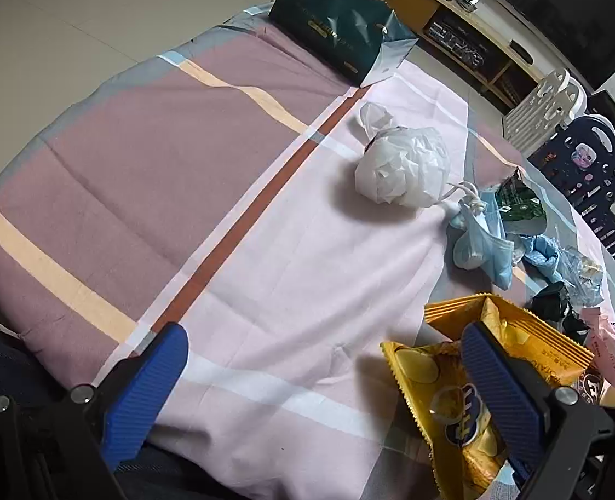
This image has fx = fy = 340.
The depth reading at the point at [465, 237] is 25.9 cm.
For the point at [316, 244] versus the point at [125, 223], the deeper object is the point at [316, 244].
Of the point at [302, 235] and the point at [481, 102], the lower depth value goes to the point at [302, 235].
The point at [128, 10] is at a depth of 107.3 cm.
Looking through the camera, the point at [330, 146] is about 27.0 cm away.
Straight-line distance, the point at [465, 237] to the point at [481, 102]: 209.6 cm.
